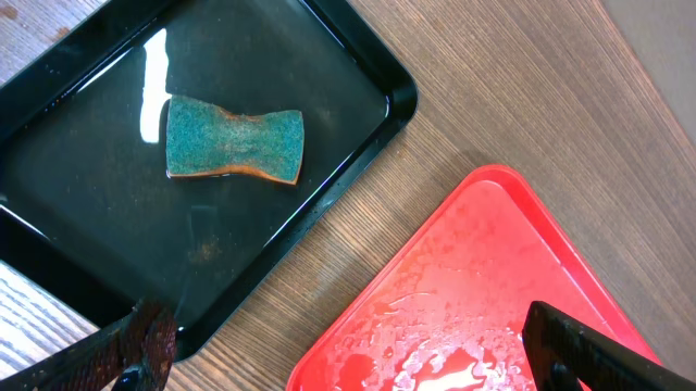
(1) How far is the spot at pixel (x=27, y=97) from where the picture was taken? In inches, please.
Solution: About 8.4 inches.
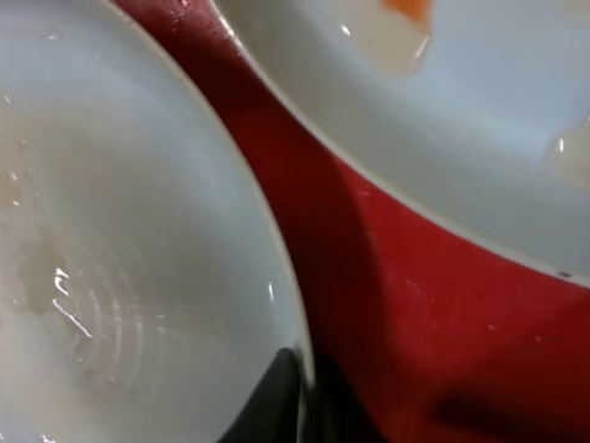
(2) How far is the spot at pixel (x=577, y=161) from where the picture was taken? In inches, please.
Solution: About 2.8 inches.
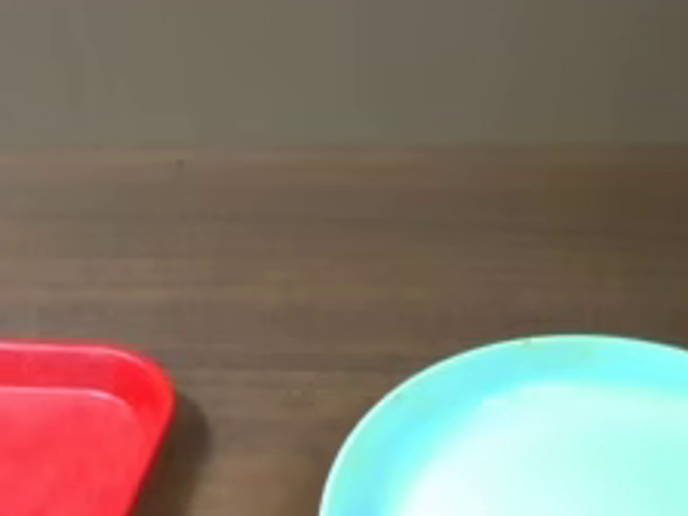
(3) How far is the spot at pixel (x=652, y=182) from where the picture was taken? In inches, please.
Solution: About 21.8 inches.
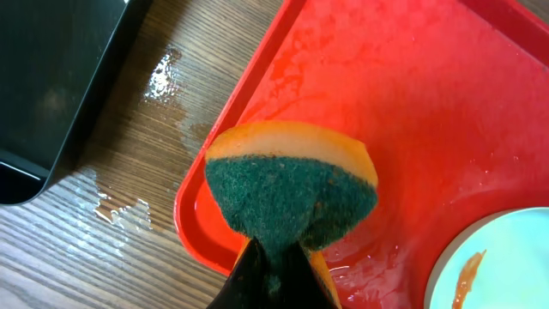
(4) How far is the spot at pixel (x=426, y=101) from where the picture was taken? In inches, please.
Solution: About 9.2 inches.
